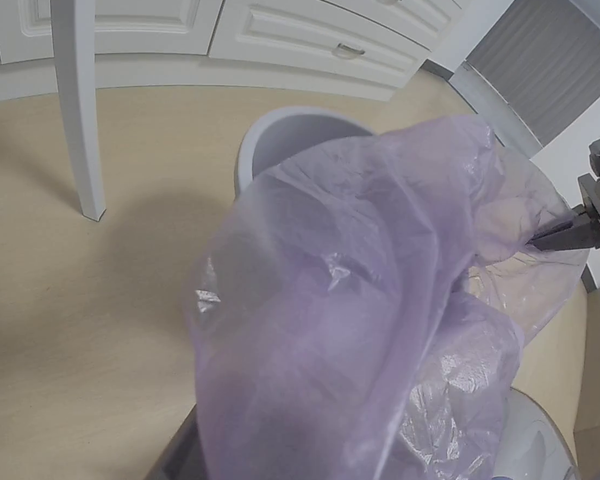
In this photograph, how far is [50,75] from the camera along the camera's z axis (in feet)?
1.105

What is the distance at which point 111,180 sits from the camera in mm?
366

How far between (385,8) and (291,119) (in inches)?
25.69

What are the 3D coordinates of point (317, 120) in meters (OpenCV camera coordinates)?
(0.020, -0.116, 0.265)

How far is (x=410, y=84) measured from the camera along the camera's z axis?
1419 millimetres

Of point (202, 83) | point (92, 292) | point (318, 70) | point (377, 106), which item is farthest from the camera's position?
point (377, 106)

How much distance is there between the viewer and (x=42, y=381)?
20.9 cm

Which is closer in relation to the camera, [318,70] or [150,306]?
[150,306]

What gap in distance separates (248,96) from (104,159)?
15.41 inches

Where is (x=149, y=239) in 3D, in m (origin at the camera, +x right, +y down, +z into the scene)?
(-0.209, 0.000, 0.356)

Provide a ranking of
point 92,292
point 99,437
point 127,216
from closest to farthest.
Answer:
1. point 99,437
2. point 92,292
3. point 127,216

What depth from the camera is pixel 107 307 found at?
0.288m

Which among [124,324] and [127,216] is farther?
[127,216]

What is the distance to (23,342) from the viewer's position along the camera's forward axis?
0.214 meters

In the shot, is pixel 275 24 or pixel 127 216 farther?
pixel 275 24

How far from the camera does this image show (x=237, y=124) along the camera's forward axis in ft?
1.852

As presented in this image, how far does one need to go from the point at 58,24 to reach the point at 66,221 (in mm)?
273

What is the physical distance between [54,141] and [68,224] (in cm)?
17.5

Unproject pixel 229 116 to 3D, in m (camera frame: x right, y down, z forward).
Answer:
(-0.146, -0.270, 0.567)

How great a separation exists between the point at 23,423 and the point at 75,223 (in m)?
0.265

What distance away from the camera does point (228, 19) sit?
17.67 inches

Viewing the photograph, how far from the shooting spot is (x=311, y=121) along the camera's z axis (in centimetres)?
26.1

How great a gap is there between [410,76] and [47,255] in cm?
118.5
